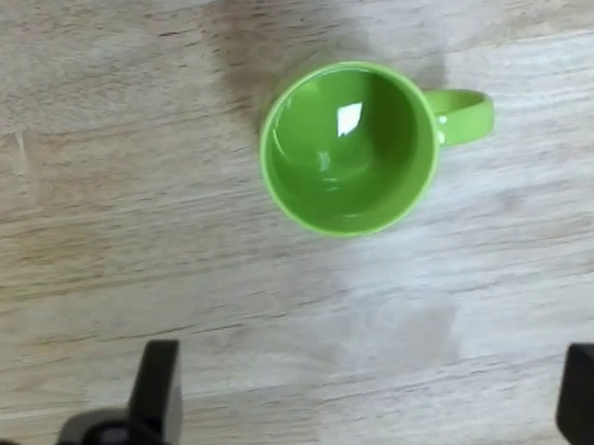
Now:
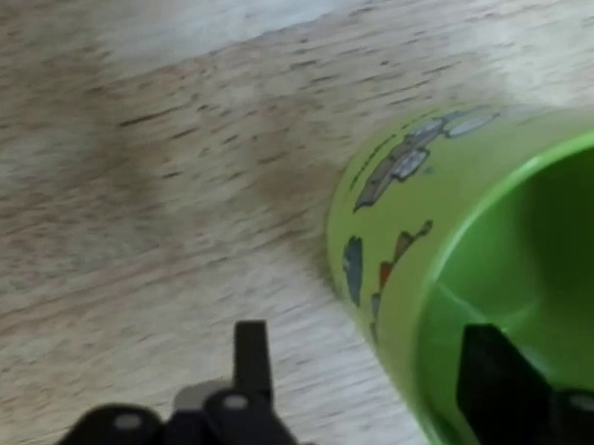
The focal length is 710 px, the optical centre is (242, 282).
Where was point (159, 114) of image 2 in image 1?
[180, 32]
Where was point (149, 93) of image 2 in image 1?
[176, 20]
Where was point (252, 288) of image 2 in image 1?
[220, 134]
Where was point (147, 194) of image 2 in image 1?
[169, 75]
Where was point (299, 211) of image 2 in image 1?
[249, 95]
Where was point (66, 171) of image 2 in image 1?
[128, 56]
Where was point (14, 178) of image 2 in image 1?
[102, 57]
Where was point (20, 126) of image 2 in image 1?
[108, 29]
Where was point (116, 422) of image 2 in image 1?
on the gripper
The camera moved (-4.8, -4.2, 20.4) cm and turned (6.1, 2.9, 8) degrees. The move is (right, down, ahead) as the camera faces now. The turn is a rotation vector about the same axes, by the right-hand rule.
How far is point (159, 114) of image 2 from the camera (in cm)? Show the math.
Match in image 1: (180, 32)
Lens distortion: small
With the camera's turn undone = (180, 32) rotated by (-6.1, -2.9, -8) degrees = (118, 126)
Disparity in x = 118 − 159 = -41 px
Pixels from centre = 118 − 242 = -124 px
Depth = (focal length × move right − pixels from centre × move ahead) ÷ disparity = (710 × (-4.8) − (-124) × 20.4) ÷ (-41) = (-3408 − (-2529.6)) ÷ (-41) = -878.4 ÷ (-41) = 21.4 cm
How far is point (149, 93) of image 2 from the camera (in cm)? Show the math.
Match in image 1: (176, 20)
Lens distortion: small
With the camera's turn undone = (176, 20) rotated by (-6.1, -2.9, -8) degrees = (112, 115)
Disparity in x = 112 − 149 = -37 px
Pixels from centre = 112 − 242 = -130 px
Depth = (focal length × move right − pixels from centre × move ahead) ÷ disparity = (710 × (-4.8) − (-130) × 20.4) ÷ (-37) = (-3408 − (-2652)) ÷ (-37) = -756 ÷ (-37) = 20.4 cm
